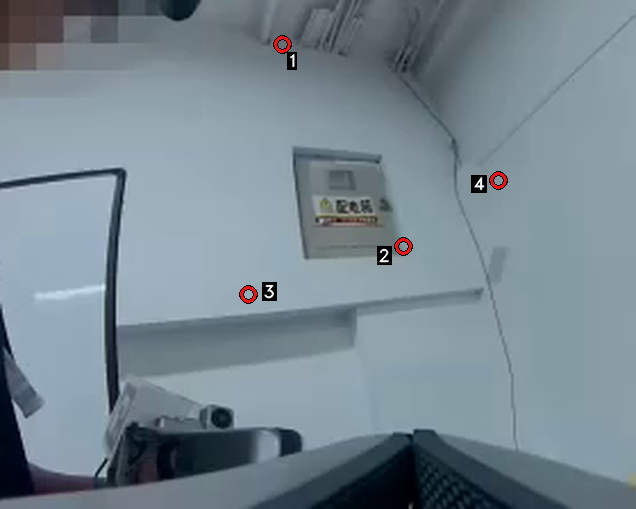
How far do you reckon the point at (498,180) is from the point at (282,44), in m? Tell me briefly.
It comes to 1.42 meters.
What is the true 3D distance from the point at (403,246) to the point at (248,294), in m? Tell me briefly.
Best guess: 0.68 meters.
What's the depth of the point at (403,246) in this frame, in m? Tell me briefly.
Depth: 1.47 meters.
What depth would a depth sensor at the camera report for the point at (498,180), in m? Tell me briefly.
1.47 meters from the camera.
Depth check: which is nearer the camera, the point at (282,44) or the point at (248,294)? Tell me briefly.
Looks like the point at (248,294).
